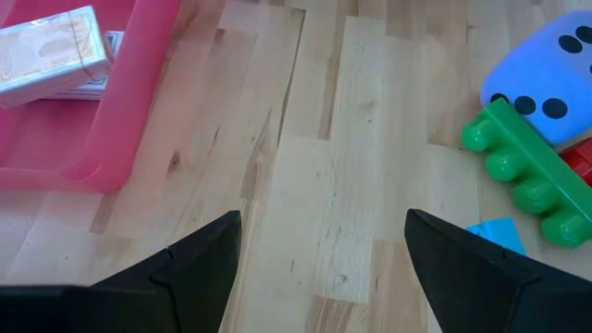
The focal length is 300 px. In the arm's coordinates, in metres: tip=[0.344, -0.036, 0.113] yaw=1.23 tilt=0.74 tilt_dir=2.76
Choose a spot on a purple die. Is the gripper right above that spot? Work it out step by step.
Purple die: pixel (539, 79)
Spot straight below the gripper: (305, 259)
Offset right in the picture: about 0.174 m
Offset up in the picture: about 0.124 m
Picture right, in the arm's axes = (cos(yaw), sin(yaw)) = (cos(1.23), sin(1.23)) = (0.334, 0.942)
Picture up, in the arm's axes = (-sin(yaw), cos(yaw)) = (-0.942, 0.334)
Move = offset right * picture right + offset up * picture up = 0.174 * (0.334, 0.942) + 0.124 * (-0.942, 0.334) = (-0.059, 0.205) m
New position = tip + move = (0.344, -0.036) + (-0.059, 0.205) = (0.285, 0.169) m
Distance to move = sqrt((-0.059)^2 + 0.205^2) = 0.213 m
Lined up (within 0.02 m)? 0.213 >= 0.02, so no
